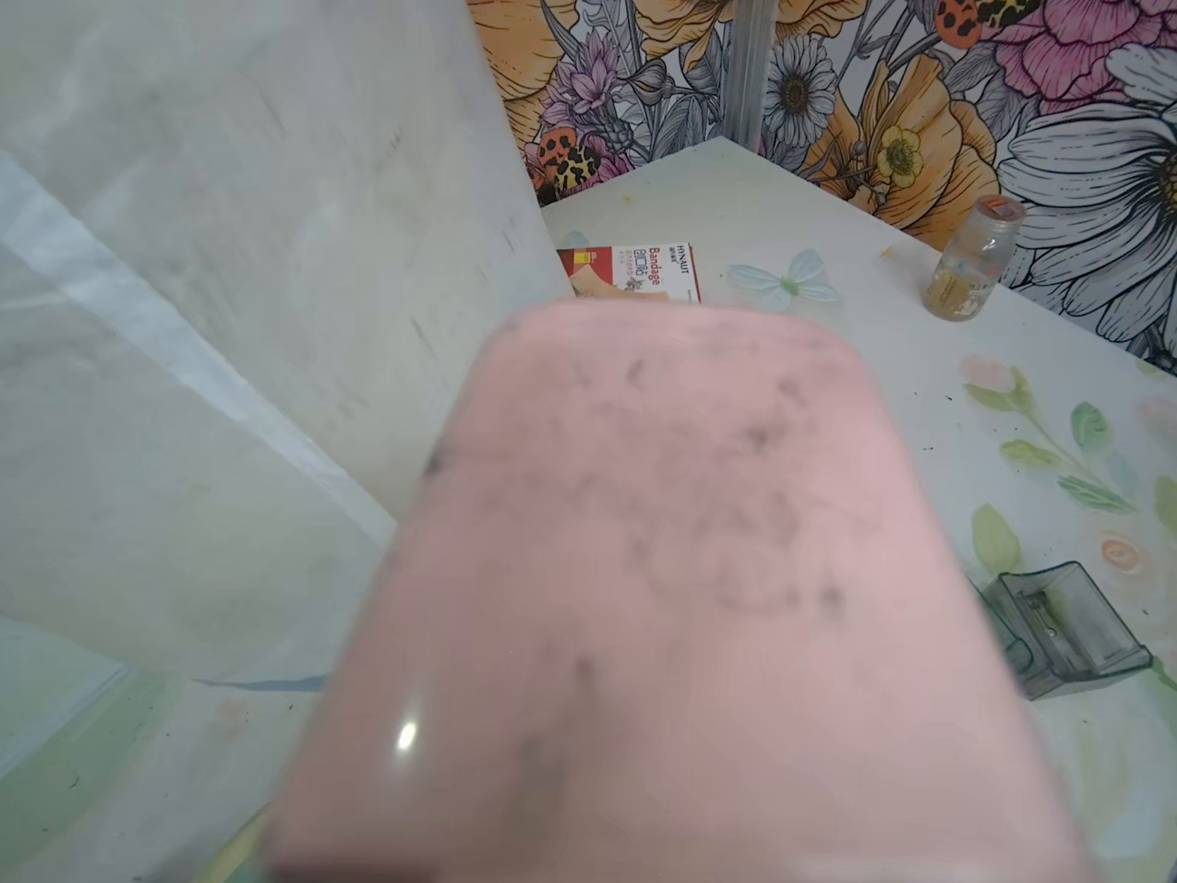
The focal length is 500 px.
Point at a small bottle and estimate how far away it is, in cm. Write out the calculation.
Location: (970, 256)
Edges: (947, 244), (1004, 272)
Apparent span = √((1004 - 947)² + (272 - 244)²) = 64 px
Real span ≈ 5.3 cm
Depth = focal length × real span / apparent span = 500 × 5.3 / 64 = 41.4 cm
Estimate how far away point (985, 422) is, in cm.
41.0
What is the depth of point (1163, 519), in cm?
35.7
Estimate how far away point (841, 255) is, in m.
0.550
